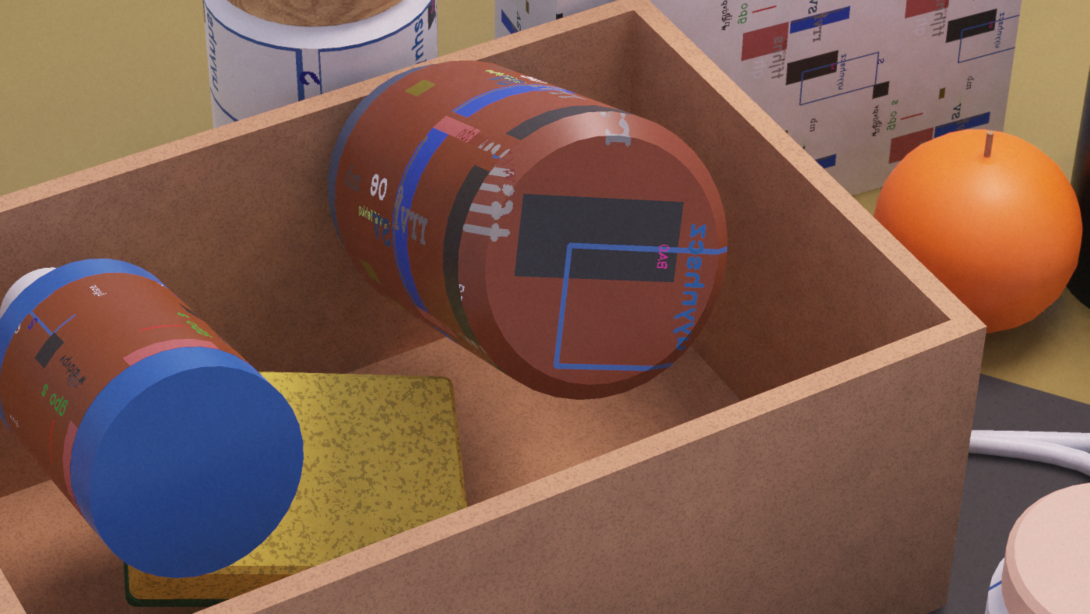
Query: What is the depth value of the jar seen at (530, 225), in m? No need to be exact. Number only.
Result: 0.80
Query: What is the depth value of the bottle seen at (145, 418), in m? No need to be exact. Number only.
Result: 0.76
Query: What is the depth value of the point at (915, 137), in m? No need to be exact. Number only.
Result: 1.07
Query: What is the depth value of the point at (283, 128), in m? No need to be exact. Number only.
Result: 0.91
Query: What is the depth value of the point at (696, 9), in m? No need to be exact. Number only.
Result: 0.99
